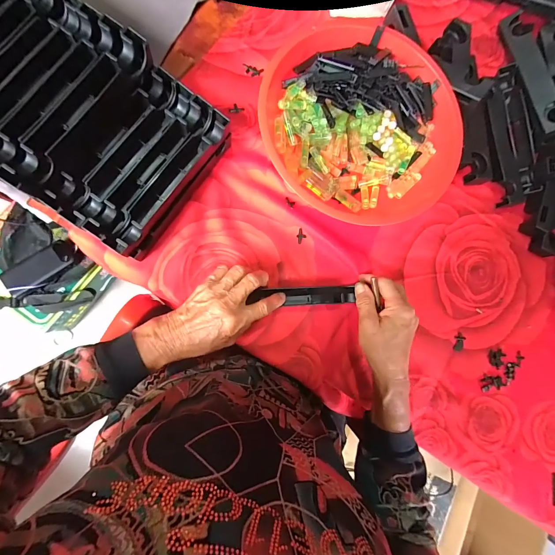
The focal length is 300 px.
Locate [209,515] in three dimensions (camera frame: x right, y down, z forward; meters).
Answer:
(-0.041, 0.142, 0.177)

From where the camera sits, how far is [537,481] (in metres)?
0.441

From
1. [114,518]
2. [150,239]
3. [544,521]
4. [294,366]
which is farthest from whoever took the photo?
[544,521]

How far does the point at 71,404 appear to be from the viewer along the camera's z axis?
27.0 cm

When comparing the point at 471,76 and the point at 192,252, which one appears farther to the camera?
the point at 471,76

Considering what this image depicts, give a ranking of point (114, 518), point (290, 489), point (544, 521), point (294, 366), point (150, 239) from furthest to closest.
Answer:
point (544, 521) → point (294, 366) → point (150, 239) → point (290, 489) → point (114, 518)

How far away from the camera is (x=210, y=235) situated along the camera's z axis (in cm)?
38.1

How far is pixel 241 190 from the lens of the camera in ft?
1.289

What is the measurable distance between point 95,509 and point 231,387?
16.4cm

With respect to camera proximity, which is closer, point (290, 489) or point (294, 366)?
point (290, 489)

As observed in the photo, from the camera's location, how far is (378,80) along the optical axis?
36.4cm

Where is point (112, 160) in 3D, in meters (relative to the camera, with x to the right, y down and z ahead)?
(-0.181, -0.128, 0.326)

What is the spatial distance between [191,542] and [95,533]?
5.3cm

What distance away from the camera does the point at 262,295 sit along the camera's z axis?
0.347 m

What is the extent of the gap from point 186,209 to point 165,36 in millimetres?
241

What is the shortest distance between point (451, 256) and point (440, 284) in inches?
1.84

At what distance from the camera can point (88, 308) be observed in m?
0.832

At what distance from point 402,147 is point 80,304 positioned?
0.780 m

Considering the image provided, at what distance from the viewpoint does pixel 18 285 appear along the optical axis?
2.327ft

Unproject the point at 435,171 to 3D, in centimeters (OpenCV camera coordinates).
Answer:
(20.2, -13.5, 37.9)

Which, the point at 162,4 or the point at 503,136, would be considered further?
the point at 503,136

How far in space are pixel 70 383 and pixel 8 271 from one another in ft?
2.158

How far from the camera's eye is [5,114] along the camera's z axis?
0.280m
